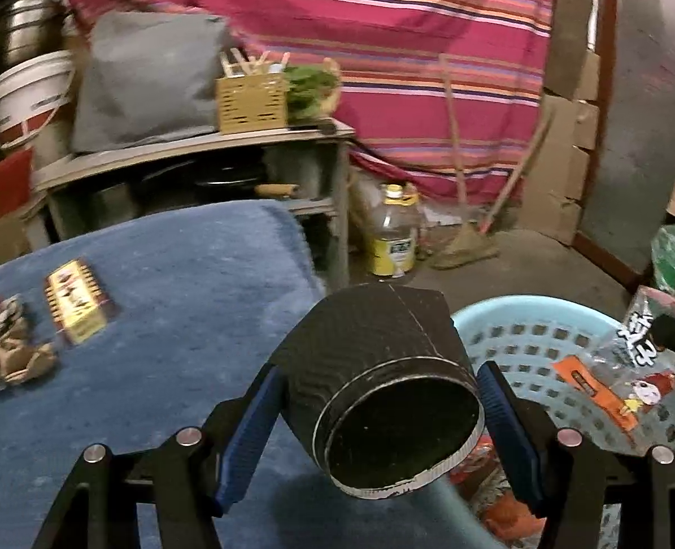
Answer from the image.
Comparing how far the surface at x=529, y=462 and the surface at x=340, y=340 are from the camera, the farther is the surface at x=340, y=340.
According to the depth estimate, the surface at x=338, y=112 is 44.2 inches from the camera.
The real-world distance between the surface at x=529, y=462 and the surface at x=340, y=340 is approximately 2.8 inches.
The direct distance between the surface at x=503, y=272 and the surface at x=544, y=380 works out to 41.9 inches.
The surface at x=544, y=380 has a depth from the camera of 12.0 inches.
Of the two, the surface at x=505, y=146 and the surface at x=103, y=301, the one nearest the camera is the surface at x=103, y=301.
